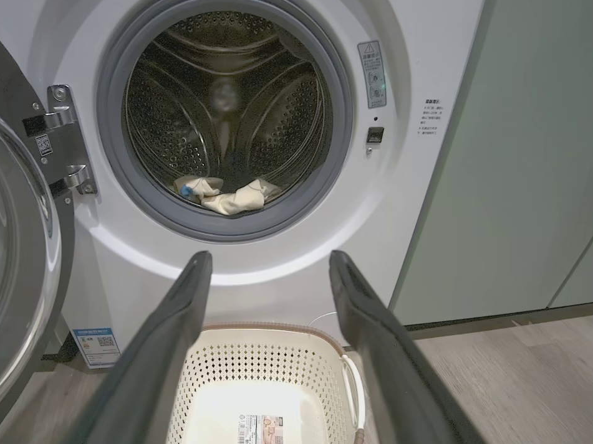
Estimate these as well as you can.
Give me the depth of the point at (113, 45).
31.5 cm
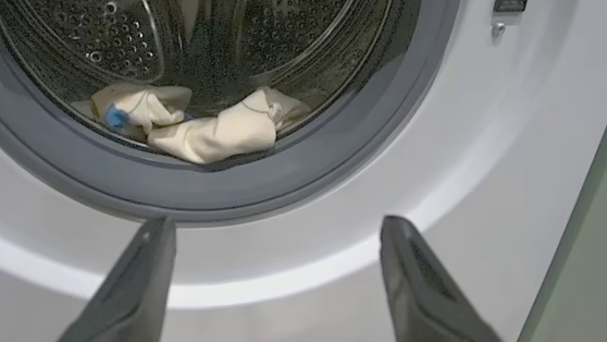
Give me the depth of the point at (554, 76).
37.3 cm
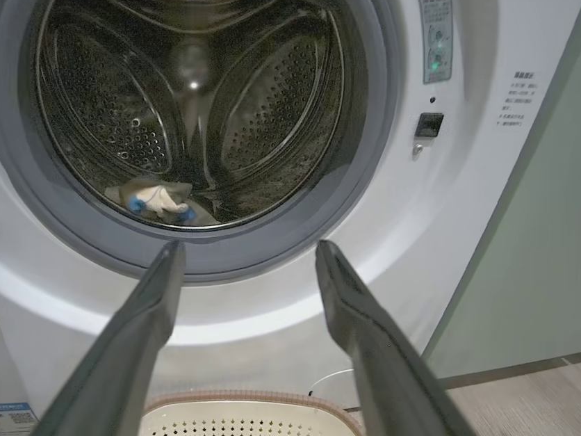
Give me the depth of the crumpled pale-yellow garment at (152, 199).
37.4 cm
